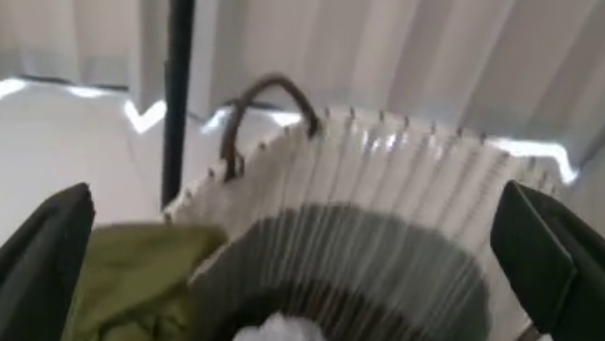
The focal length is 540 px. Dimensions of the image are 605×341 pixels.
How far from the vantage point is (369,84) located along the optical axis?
1351 millimetres

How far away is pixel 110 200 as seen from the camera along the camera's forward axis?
3.574ft

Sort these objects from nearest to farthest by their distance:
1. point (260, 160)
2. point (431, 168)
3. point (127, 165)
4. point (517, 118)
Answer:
point (260, 160) < point (431, 168) < point (127, 165) < point (517, 118)

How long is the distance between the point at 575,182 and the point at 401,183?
80.0 cm

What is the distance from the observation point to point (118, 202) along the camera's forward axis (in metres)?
1.090

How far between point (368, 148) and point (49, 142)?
824 millimetres

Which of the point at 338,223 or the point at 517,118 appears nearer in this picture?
the point at 338,223

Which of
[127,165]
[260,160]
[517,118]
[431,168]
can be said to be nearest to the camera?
[260,160]

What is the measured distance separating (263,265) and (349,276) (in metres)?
0.151

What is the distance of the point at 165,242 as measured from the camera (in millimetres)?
373

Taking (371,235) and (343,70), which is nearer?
(371,235)

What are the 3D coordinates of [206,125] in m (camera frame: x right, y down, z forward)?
(-0.241, -0.112, 1.332)

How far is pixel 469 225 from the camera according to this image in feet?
2.418

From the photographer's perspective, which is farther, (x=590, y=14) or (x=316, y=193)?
(x=590, y=14)

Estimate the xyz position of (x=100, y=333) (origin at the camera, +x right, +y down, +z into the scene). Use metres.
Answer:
(-0.139, 0.111, 0.348)

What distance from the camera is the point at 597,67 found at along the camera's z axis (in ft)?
4.324

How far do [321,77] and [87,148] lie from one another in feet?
1.911

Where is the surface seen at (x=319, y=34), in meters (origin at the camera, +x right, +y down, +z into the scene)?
(0.036, -0.312, 1.264)

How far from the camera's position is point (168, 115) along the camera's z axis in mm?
612

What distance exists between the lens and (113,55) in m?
1.294

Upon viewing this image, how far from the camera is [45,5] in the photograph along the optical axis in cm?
120.9

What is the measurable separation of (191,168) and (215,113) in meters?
0.185

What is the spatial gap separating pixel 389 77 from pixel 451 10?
0.196 metres
